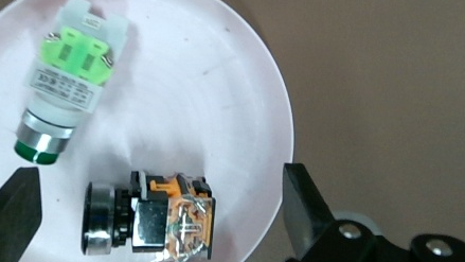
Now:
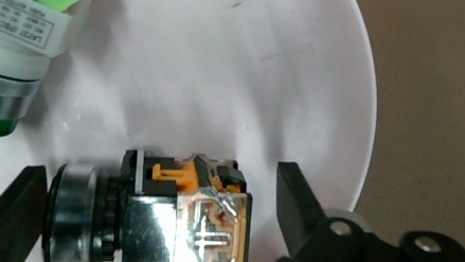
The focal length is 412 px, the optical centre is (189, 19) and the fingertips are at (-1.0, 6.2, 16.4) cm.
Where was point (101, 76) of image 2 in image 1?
[113, 121]
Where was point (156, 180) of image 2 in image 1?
[153, 191]
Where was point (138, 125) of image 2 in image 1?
[138, 154]
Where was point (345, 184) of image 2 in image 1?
[275, 191]
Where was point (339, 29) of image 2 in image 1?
[271, 90]
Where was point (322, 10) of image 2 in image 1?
[260, 77]
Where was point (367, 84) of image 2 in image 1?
[288, 126]
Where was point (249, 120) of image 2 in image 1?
[213, 149]
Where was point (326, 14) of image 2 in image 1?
[263, 80]
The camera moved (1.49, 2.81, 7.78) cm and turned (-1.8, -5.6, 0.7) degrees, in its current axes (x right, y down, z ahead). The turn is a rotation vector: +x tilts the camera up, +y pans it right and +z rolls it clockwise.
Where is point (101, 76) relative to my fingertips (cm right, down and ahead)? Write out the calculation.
Same point in image 1: (113, 121)
Lens distortion: small
Without the rotation = (113, 121) rotated by (1.8, 5.6, -0.7) degrees = (156, 107)
Disparity in x = 156 - 101 = 55 px
Pixels from centre = 156 - 189 = -33 px
Depth = (focal length · move right - pixels from centre · move ahead) / disparity = (412 · 1.49 - (-33) · 7.78) / 55 = (613.88 - (-256.74)) / 55 = 870.62 / 55 = 15.8 cm
Right of the camera = (x - centre x) · depth / focal length = (101 - 189) · 15.8 / 412 = -3.4 cm
Down from the camera = (y - centre y) · depth / focal length = (76 - 19) · 15.8 / 412 = 2.2 cm
Offset = (right, down, depth) - fingertips = (-3.4, 2.2, 15.8) - (-1.0, 6.2, 16.4) = (-2.4, -4.0, -0.6) cm
Between the fingers? no
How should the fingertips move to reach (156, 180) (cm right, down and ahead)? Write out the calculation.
Same point in image 1: (153, 191)
Lens distortion: small
Without the rotation = (153, 191) rotated by (1.8, 5.6, -0.7) degrees = (196, 176)
Disparity in x = 196 - 156 = 40 px
Pixels from centre = 196 - 189 = 7 px
Depth = (focal length · move right - pixels from centre · move ahead) / disparity = (412 · 1.49 - 7 · 7.78) / 40 = (613.88 - 54.46) / 40 = 559.42 / 40 = 14.0 cm
Right of the camera = (x - centre x) · depth / focal length = (156 - 189) · 14.0 / 412 = -1.1 cm
Down from the camera = (y - centre y) · depth / focal length = (180 - 19) · 14.0 / 412 = 5.5 cm
Offset = (right, down, depth) - fingertips = (-1.1, 5.5, 14.0) - (-1.0, 6.2, 16.4) = (-0.1, -0.7, -2.4) cm
Between the fingers? yes
